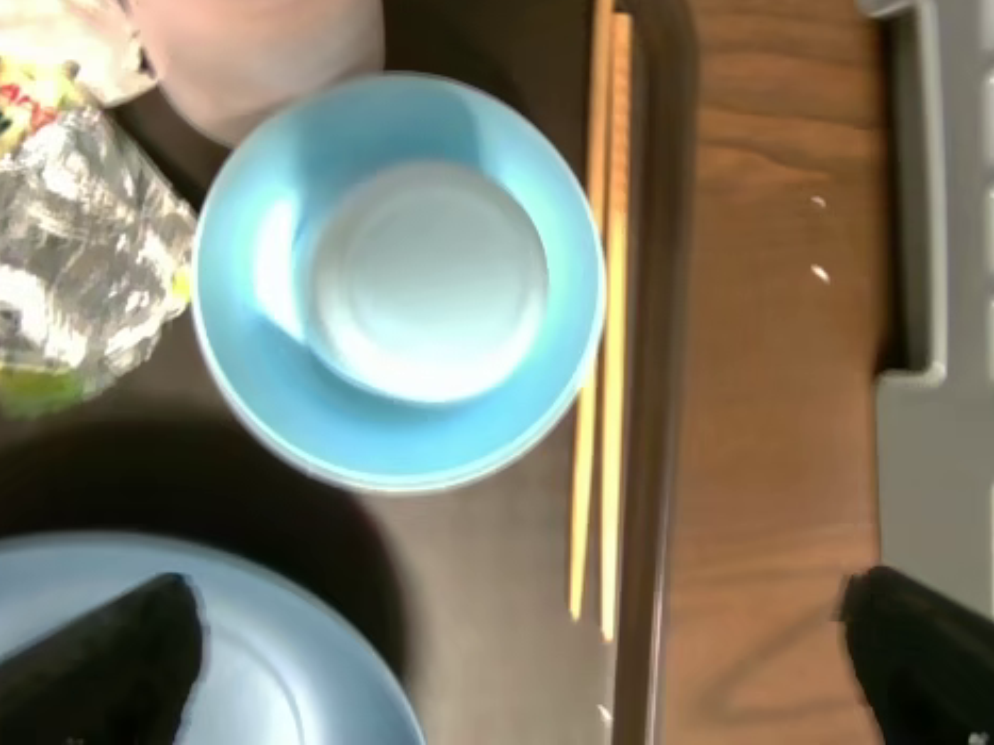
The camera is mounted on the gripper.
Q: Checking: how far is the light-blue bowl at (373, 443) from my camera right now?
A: The light-blue bowl at (373, 443) lies at roughly 21.7 cm from the camera.
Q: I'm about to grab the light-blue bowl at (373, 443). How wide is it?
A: To grasp the light-blue bowl at (373, 443), the gripper must open about 11.7 cm.
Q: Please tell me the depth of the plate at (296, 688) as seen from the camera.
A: The plate at (296, 688) lies at roughly 24.6 cm from the camera.
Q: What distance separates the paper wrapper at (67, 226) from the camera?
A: From the look of it, the paper wrapper at (67, 226) is 20.7 cm from the camera.
